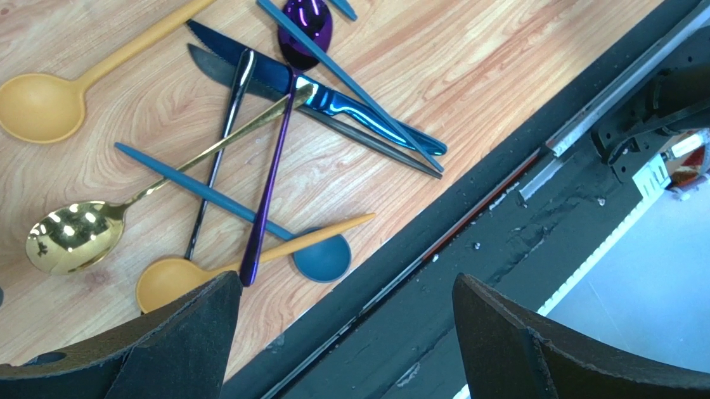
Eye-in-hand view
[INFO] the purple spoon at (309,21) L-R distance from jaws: Left: 1.1 in
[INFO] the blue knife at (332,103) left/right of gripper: Left
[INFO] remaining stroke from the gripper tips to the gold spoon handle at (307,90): 7.3 in
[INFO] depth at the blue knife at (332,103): 12.1 in
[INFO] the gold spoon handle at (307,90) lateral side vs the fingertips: Left
